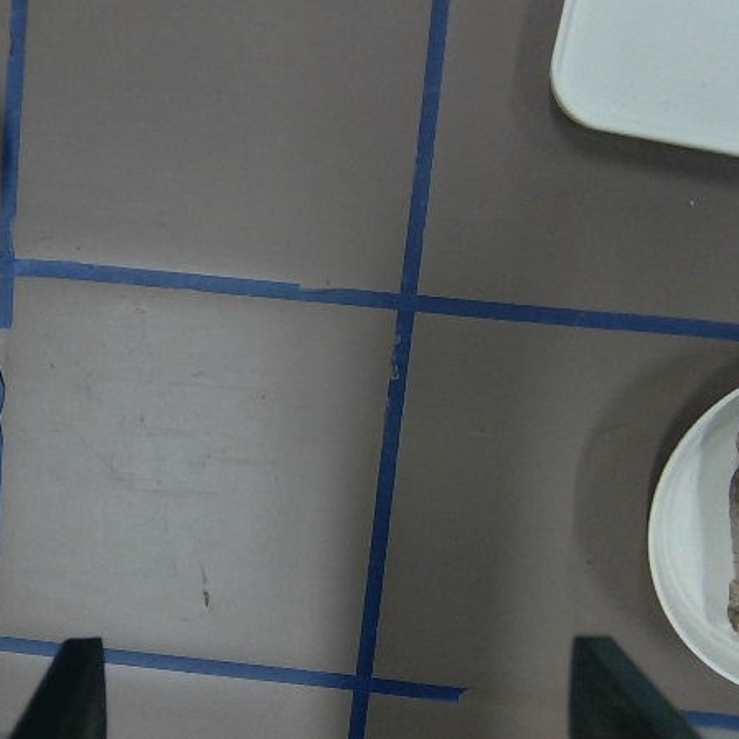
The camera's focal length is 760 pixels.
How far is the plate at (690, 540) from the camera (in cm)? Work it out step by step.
Real span ≈ 15.9 cm
Opposite edges: (721, 400), (721, 673)
Apparent span = 673 − 400 = 273 px
Distance = focal length × real span ÷ apparent span = 760 × 15.9 ÷ 273 = 44.3 cm
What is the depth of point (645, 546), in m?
0.462
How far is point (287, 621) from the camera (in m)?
0.479
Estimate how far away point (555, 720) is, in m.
0.477
